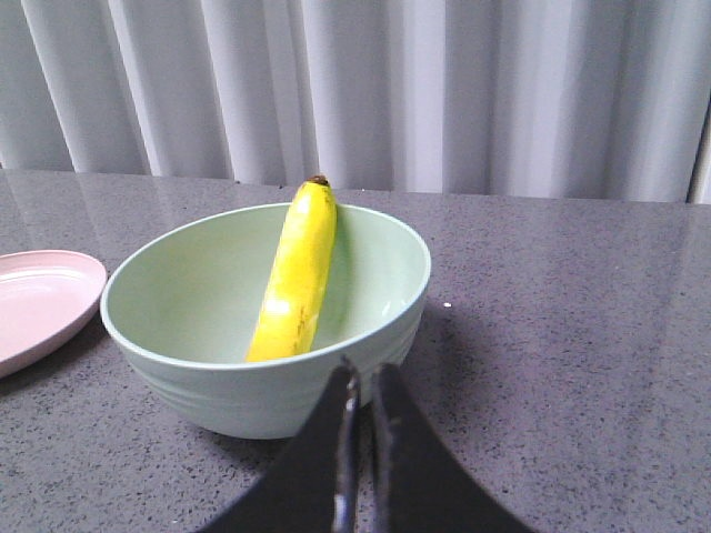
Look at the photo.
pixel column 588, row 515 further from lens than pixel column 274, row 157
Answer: Nope
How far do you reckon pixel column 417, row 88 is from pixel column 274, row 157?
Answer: Straight line: 22.4 cm.
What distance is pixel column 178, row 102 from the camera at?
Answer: 74.5 cm or so.
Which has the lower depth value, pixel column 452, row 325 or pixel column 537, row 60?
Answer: Should be pixel column 452, row 325.
